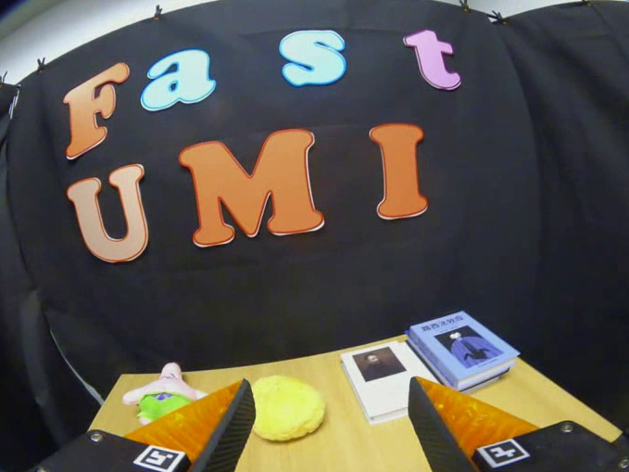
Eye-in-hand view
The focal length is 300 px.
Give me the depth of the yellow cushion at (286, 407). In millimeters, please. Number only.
457
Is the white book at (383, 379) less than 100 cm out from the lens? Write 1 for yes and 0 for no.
1
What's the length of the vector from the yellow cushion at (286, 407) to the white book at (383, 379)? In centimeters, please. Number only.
24.0
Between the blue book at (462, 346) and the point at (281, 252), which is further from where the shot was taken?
point at (281, 252)
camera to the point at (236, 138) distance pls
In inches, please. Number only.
29.6
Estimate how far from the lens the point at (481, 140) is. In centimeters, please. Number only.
81.1
